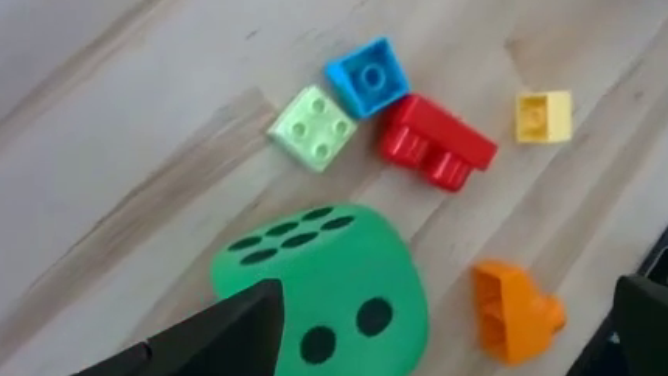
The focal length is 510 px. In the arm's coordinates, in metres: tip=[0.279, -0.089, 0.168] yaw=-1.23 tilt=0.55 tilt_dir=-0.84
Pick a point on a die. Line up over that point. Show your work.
Die: at (322, 306)
Going straight down, the gripper lands at: (258, 203)
Error right in the image ~ 0.006 m
Error up in the image ~ -0.035 m
Image right, in the arm's axes = (cos(yaw), sin(yaw)) = (cos(-1.23), sin(-1.23)) = (0.334, -0.942)
Image up, in the arm's axes = (-sin(yaw), cos(yaw)) = (0.942, 0.334)
Move = error right * image right + error up * image up = 0.006 * (0.334, -0.942) + (-0.035) * (0.942, 0.334) = (-0.031, -0.017) m
Goal = tip + move = (0.279, -0.089) + (-0.031, -0.017) = (0.248, -0.106) m
Length of the move = sqrt((-0.031)**2 + (-0.017)**2) = 0.035 m
Lined up before the move (within 0.02 m)? 0.035 >= 0.02, so no
